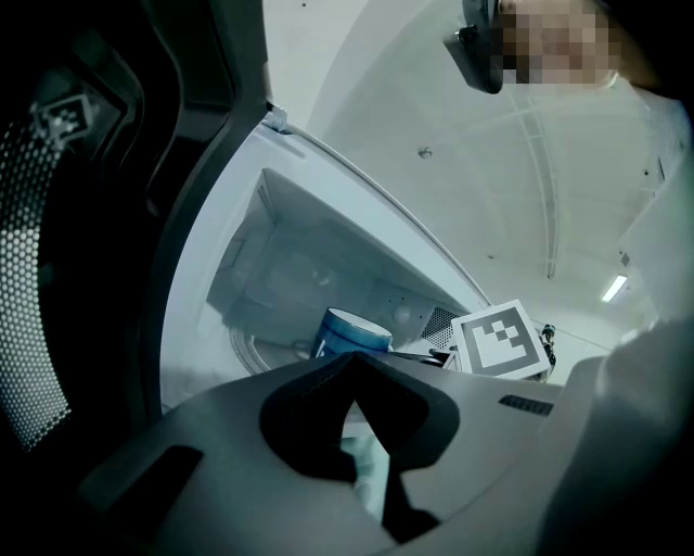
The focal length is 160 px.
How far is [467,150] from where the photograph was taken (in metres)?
1.739

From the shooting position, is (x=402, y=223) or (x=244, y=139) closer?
(x=244, y=139)

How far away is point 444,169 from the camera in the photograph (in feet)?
7.495

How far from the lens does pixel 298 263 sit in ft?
1.117

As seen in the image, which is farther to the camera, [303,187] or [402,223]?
[402,223]

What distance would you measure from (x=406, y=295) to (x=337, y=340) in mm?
193

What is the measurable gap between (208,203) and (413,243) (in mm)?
143

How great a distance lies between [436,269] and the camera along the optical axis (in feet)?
0.480

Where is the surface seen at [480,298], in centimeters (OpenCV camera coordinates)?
(18.7, 3.2, 19.5)

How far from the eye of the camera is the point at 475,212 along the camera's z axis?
274.0cm

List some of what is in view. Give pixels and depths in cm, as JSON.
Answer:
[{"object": "cup", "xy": [352, 332], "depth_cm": 15.9}]

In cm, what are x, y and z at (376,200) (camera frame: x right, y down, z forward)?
(1.9, -5.3, 10.9)

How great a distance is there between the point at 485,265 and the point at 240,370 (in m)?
5.673

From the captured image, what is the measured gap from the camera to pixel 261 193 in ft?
0.347

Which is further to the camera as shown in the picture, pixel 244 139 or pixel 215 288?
pixel 215 288

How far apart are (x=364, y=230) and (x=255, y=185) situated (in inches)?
3.06

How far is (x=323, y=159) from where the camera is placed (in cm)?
9.0

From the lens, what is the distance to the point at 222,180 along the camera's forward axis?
7.0cm
